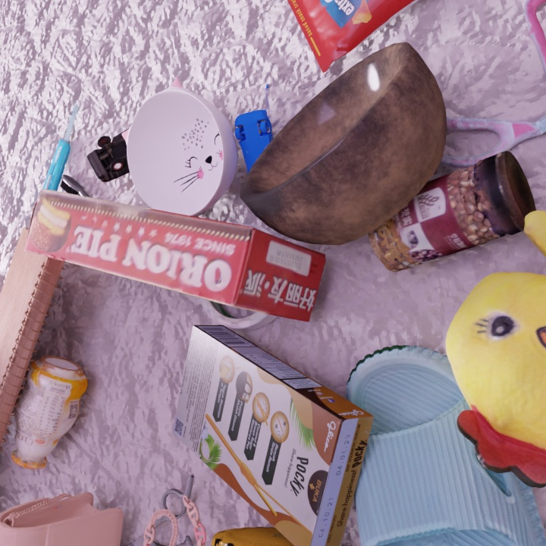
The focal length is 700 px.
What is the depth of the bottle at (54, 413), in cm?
70.2
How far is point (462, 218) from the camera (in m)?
0.47
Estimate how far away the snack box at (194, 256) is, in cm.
58.3
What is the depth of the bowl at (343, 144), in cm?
51.2
